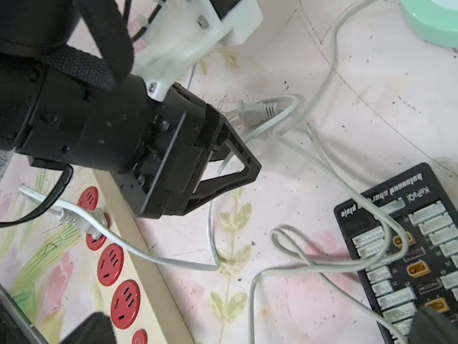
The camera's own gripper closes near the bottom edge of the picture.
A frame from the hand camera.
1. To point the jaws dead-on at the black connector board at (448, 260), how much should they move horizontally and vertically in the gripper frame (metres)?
0.106 m right, then 0.047 m down
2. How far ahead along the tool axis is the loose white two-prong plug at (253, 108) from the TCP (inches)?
9.2 in
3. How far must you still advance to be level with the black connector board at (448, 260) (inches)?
2.8 in
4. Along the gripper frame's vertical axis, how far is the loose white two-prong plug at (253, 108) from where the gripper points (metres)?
0.024 m down
